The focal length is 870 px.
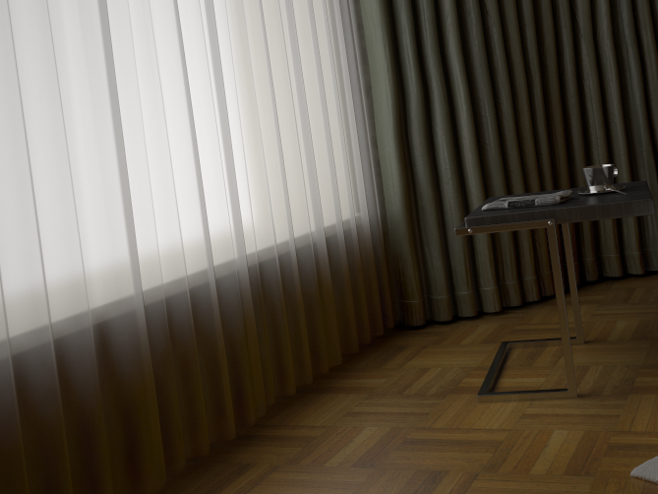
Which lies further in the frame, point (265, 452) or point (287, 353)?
point (287, 353)

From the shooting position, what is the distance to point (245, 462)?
2.34 meters

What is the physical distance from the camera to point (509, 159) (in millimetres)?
3465

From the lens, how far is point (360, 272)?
315cm

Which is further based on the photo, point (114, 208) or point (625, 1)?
point (625, 1)

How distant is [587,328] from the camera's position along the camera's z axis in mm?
3079

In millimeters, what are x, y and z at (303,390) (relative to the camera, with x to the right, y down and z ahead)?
(-78, 452, 2886)

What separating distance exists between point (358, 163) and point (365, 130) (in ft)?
0.50

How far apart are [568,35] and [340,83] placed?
109 centimetres

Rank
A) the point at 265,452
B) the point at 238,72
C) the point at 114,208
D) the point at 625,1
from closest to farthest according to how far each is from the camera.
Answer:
1. the point at 114,208
2. the point at 265,452
3. the point at 238,72
4. the point at 625,1

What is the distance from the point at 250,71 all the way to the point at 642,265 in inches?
80.5

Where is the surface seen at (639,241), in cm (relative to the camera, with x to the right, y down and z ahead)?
(135, -2, 371)

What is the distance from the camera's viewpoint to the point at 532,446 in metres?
2.13

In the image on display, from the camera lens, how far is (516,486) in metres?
1.93

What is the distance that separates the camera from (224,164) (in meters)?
2.46

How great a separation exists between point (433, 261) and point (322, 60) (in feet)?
3.00

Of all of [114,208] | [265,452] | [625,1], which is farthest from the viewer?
[625,1]

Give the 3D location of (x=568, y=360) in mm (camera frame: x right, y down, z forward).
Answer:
(656, 310, 2394)

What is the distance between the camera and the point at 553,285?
3588 millimetres

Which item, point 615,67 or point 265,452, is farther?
point 615,67

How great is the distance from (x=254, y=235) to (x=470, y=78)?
51.1 inches

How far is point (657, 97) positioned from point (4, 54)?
2.81 metres

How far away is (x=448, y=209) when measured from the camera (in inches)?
134
